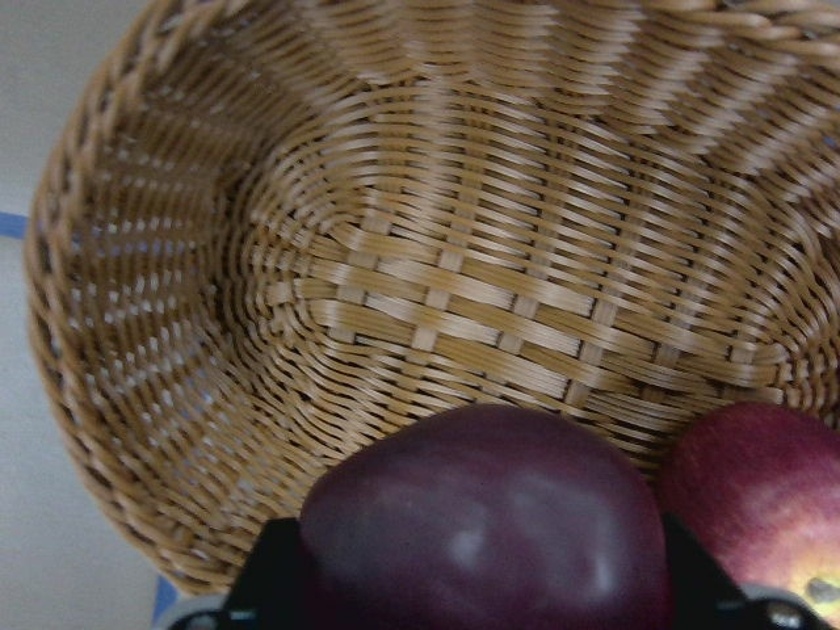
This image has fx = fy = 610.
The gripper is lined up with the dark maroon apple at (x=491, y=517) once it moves 3 mm right and 19 mm up.
